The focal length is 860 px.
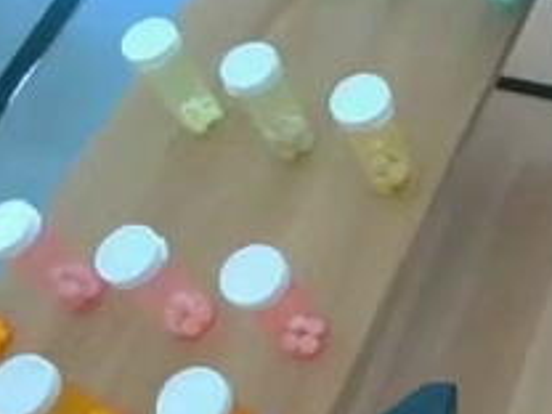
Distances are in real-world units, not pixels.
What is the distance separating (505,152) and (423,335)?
0.490ft

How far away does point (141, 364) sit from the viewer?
419 mm

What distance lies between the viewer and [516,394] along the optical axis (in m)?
0.493

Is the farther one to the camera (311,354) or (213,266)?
(213,266)

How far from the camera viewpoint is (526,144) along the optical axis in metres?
0.592

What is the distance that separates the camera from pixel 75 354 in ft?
1.425

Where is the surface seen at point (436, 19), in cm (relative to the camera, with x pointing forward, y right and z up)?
(47.9, 8.9, 10.4)

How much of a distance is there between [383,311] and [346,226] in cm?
4.9

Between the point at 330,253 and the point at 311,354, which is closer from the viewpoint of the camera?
the point at 311,354

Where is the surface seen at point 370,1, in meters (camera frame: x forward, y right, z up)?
(0.503, 0.055, 0.116)

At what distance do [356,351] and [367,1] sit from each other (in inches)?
8.55

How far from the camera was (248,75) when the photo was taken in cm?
41.2

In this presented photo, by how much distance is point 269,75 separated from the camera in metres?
0.411

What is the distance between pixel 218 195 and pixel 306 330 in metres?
0.098

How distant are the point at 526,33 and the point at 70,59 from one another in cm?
173.2

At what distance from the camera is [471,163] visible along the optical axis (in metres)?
0.599

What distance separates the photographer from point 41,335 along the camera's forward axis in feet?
1.465

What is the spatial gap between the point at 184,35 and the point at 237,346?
206mm

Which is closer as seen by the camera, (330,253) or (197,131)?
(330,253)

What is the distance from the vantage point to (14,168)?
2092 millimetres

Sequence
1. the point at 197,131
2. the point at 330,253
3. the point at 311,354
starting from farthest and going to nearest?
the point at 197,131, the point at 330,253, the point at 311,354

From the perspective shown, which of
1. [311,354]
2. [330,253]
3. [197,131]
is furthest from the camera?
[197,131]

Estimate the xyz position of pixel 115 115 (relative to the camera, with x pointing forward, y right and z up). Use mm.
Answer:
(513, -82, 48)
